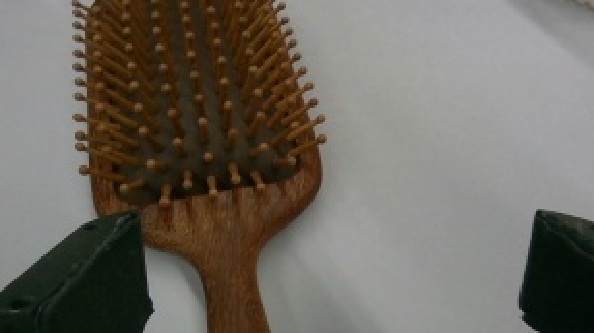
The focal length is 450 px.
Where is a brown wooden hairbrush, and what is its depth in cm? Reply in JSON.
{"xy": [197, 139], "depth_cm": 15.9}
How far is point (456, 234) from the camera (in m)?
0.172
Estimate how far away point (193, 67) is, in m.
0.175
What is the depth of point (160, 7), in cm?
19.2
